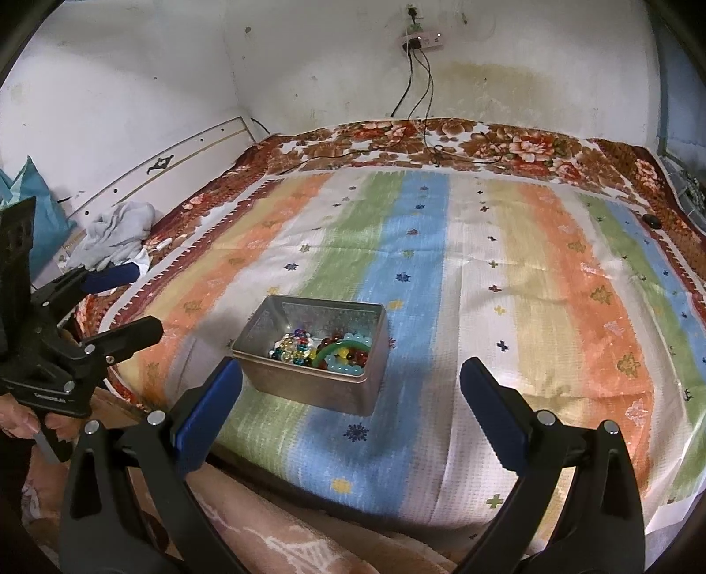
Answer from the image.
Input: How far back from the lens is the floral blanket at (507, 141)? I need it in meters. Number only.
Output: 0.756
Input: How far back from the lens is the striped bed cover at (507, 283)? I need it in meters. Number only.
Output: 0.357
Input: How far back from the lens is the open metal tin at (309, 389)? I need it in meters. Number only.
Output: 0.238
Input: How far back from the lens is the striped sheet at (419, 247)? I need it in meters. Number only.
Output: 0.442
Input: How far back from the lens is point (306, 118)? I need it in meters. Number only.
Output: 1.159
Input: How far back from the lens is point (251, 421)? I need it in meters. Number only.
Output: 0.254
